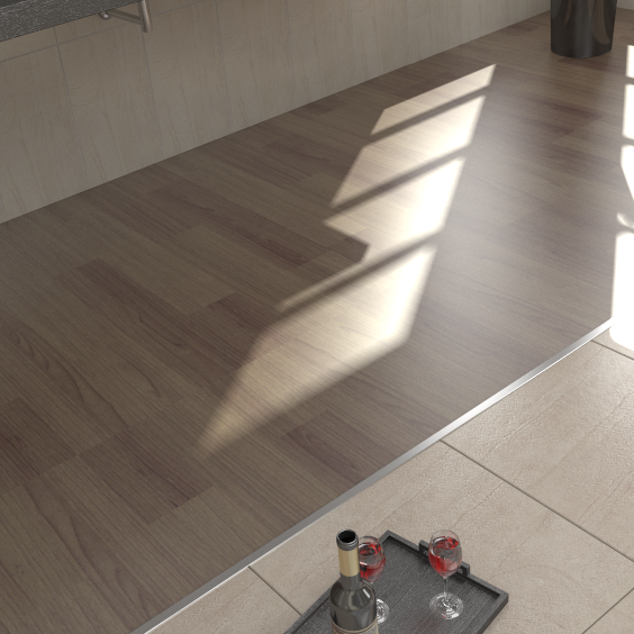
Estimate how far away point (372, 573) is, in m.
1.622
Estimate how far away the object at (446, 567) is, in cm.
164.4
